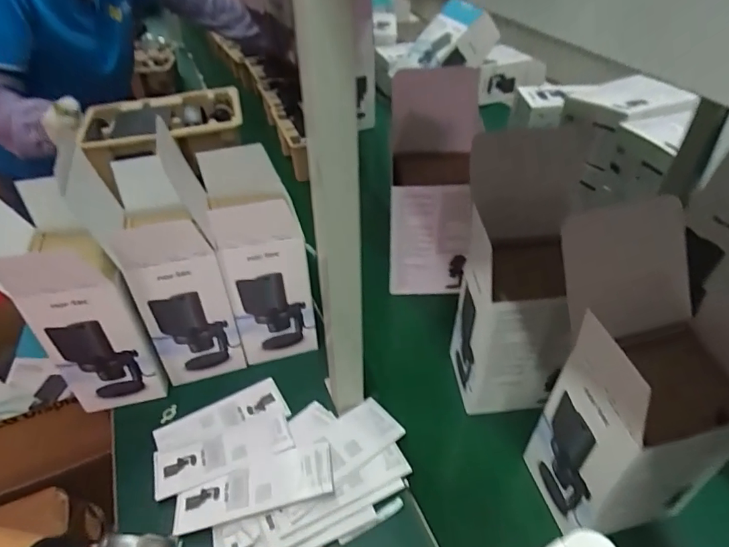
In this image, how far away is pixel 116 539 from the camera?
0.305 m

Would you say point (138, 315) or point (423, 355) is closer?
point (138, 315)

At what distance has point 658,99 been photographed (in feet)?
3.103

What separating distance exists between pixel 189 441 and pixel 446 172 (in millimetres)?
591

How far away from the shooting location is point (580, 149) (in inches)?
36.40

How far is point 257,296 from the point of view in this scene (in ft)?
2.255

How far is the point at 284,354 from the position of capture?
30.91 inches

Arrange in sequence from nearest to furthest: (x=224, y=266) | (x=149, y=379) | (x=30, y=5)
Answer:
1. (x=224, y=266)
2. (x=149, y=379)
3. (x=30, y=5)

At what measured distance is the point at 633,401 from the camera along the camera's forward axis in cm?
42.0

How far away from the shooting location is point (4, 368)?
1146 mm

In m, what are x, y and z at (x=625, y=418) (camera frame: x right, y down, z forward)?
(0.230, 0.128, 0.427)

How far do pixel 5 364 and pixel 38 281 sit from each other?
2.642 feet

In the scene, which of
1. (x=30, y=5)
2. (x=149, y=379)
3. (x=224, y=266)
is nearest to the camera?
(x=224, y=266)

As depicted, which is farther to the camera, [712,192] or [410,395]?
[410,395]

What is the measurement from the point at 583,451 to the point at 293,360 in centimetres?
46.0

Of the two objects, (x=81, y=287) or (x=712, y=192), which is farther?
(x=712, y=192)

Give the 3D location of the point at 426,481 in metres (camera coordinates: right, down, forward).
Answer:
(0.088, 0.298, 0.692)

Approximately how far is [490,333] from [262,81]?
1.225 m

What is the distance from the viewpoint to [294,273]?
2.227 feet

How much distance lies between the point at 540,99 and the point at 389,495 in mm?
961

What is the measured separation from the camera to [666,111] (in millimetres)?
919

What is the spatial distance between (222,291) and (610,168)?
2.446 ft

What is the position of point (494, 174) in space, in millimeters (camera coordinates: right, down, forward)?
(194, -148, 726)
